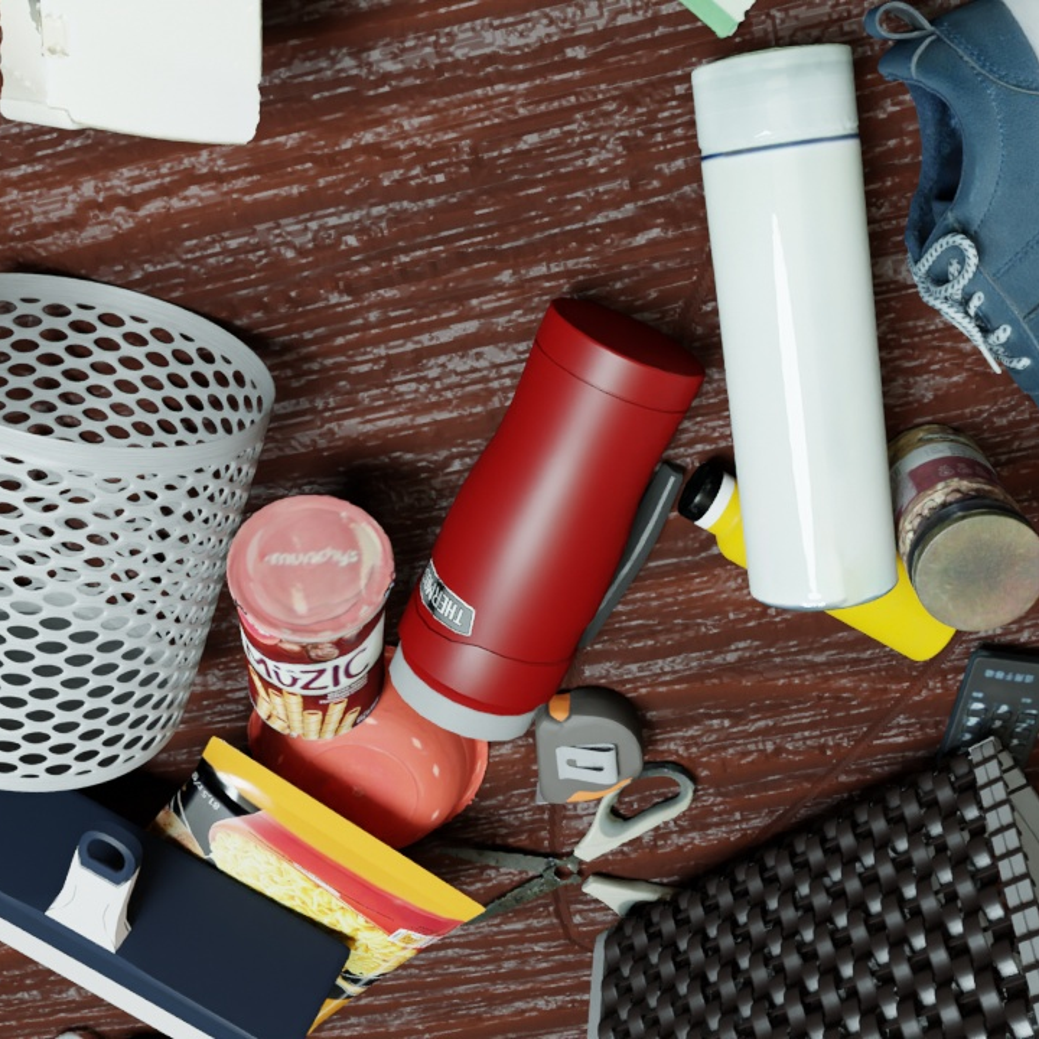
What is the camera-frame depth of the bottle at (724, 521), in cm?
64.3
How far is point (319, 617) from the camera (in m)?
0.584
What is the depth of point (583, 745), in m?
0.679
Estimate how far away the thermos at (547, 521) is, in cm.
62.5
